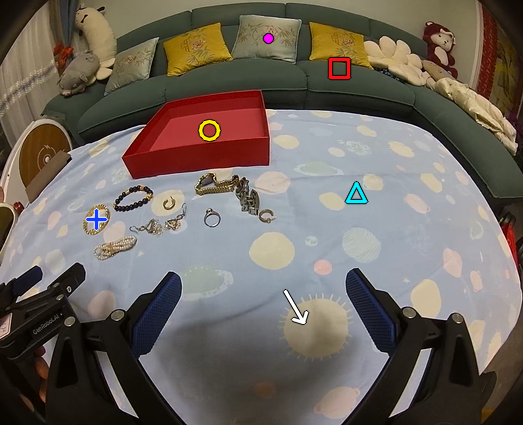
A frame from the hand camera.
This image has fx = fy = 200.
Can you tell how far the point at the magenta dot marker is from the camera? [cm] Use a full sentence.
The camera sees the point at the magenta dot marker at a depth of 89.9 cm.

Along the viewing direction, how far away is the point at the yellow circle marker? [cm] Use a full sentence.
From the lens, the point at the yellow circle marker is about 38.1 cm away.

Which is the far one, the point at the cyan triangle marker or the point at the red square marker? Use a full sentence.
Of the point at the cyan triangle marker and the point at the red square marker, the one farther from the camera is the point at the red square marker.

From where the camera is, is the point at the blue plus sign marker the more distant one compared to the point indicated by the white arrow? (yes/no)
Yes

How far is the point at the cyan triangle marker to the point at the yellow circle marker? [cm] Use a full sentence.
Measured in 3D, the distance from the point at the cyan triangle marker to the point at the yellow circle marker is 30.2 cm.

